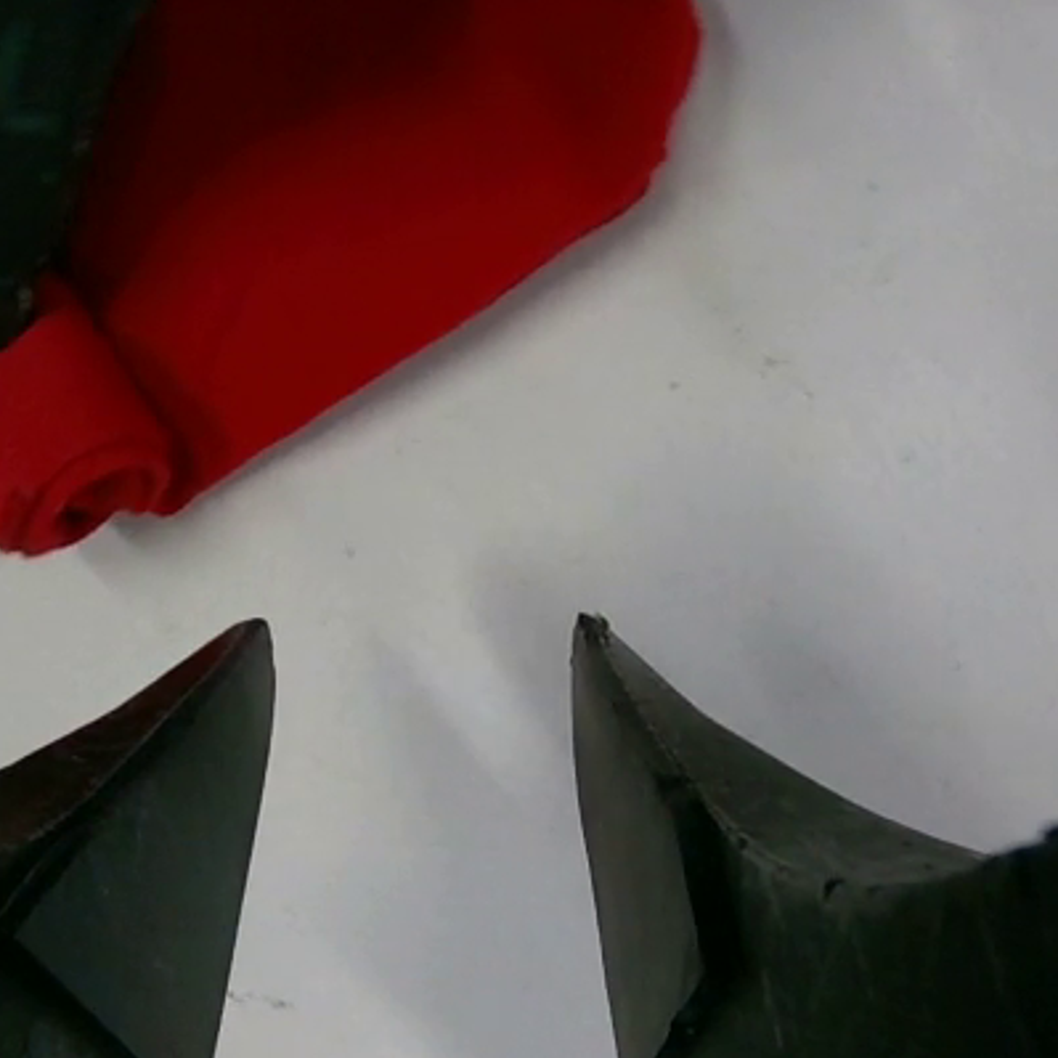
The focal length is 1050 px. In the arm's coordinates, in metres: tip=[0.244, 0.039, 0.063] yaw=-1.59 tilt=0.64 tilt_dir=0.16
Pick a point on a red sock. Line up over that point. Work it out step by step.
Red sock: at (393, 91)
Spot straight below the gripper: (467, 540)
Gap right in the image ≈ -0.013 m
Gap up in the image ≈ 0.082 m
Image right, in the arm's axes = (cos(yaw), sin(yaw)) = (cos(-1.59), sin(-1.59)) = (-0.019, -1.000)
Image up, in the arm's axes = (-sin(yaw), cos(yaw)) = (1.000, -0.019)
Move = gap right × image right + gap up × image up = -0.013 × (-0.019, -1.000) + 0.082 × (1.000, -0.019) = (0.082, 0.011) m
New position = tip + move = (0.244, 0.039) + (0.082, 0.011) = (0.326, 0.050) m
Distance to move = √(0.082² + 0.011²) = 0.083 m
Already lined up (within 0.02 m)? 0.083 ≥ 0.02, so no
